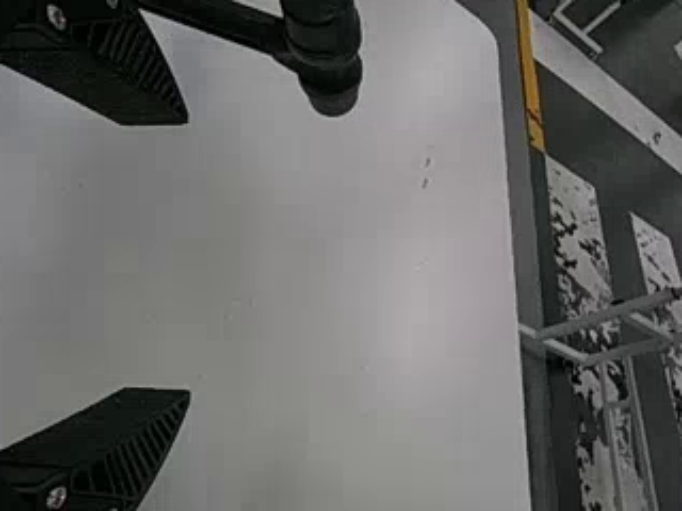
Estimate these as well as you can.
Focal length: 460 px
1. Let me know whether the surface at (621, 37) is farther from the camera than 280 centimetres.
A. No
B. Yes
B
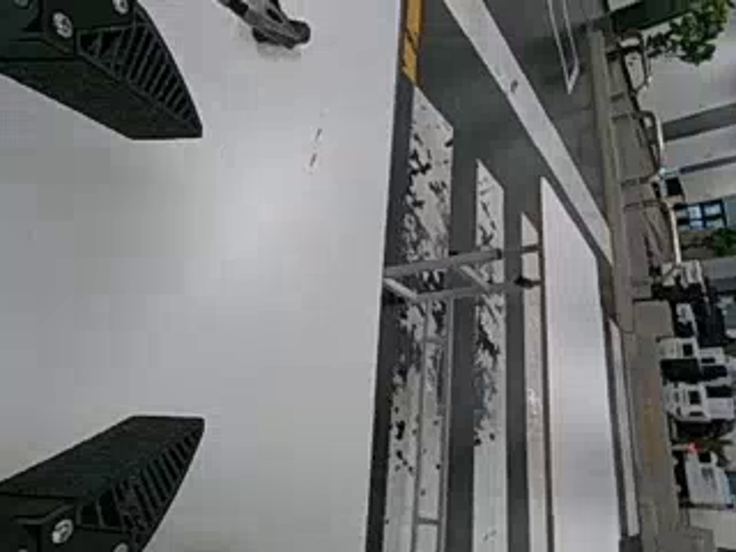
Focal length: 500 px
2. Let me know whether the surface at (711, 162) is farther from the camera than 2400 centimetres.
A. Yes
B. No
B
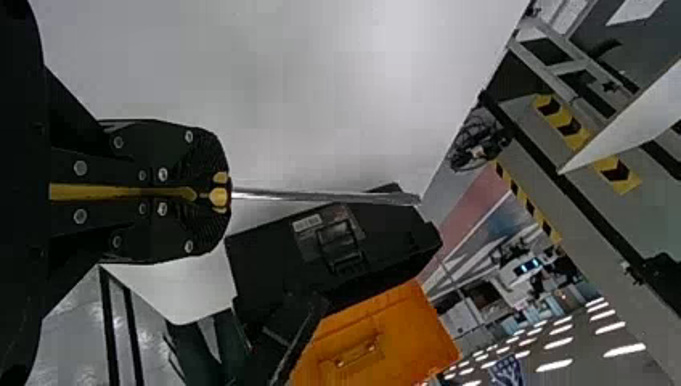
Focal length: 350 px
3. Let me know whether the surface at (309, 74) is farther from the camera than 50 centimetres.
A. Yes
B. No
B
